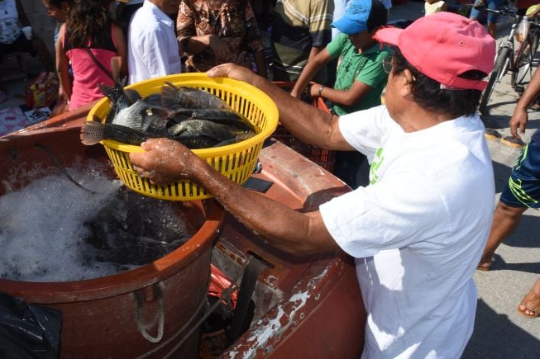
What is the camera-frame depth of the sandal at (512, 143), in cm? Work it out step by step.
Edge pixels: (501, 138), (523, 146)
Physical size across the line of sight ≈ 29.2 cm
Size in pixels = sqrt((523 - 501)^2 + (146 - 138)^2) = 23 px
Focal length ≈ 470 px
Distance = focal length * physical size / size in pixels = 470 * 29.2 / 23 = 596.7 cm
